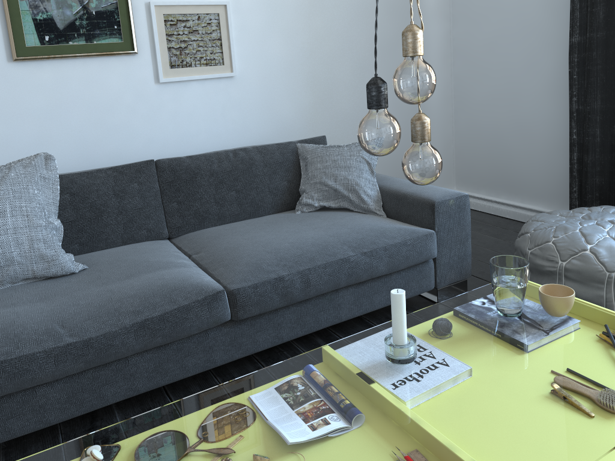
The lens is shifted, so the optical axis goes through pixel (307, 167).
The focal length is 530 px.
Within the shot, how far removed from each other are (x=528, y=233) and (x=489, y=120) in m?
1.39

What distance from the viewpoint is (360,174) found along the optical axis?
258cm

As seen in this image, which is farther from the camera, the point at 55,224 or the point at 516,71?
the point at 516,71

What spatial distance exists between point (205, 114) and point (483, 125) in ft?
6.24

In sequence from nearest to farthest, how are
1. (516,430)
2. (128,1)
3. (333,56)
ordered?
1. (128,1)
2. (333,56)
3. (516,430)

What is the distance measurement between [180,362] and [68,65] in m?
1.55

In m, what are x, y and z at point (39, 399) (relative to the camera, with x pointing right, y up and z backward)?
(-0.79, -0.69, -1.57)

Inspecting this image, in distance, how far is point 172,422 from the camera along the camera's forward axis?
10.7m

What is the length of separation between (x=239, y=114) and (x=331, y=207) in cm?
81

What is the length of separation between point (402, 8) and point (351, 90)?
0.67 meters

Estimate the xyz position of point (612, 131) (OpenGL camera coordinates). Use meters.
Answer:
(1.56, 0.19, -2.71)

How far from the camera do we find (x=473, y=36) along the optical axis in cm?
357

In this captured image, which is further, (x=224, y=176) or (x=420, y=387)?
(x=420, y=387)

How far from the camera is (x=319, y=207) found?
8.66 feet

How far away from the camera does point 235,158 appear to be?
262 cm

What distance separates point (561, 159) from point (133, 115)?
2450 millimetres

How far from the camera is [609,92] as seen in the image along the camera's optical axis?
269 cm

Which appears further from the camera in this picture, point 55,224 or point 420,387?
point 420,387

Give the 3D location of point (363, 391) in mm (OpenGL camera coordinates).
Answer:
(1148, -4623, -10929)

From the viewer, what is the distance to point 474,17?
3.54 meters

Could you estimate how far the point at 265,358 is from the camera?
204cm

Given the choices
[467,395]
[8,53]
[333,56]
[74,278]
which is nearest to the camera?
[74,278]

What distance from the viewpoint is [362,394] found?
429 inches
